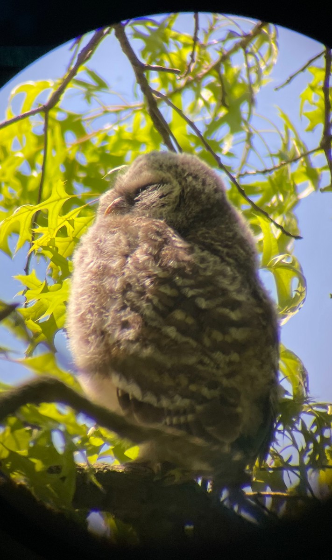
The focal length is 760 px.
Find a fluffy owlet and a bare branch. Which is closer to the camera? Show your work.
Fluffy owlet: pixel (177, 315), depth ≈ 62.4 cm
Bare branch: pixel (223, 167), depth ≈ 74.4 cm
Compare the depths: 62.4 < 74.4
Closer to the camera: fluffy owlet
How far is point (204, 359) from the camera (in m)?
0.61
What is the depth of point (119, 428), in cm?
59.2
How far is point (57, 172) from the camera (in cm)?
79.5
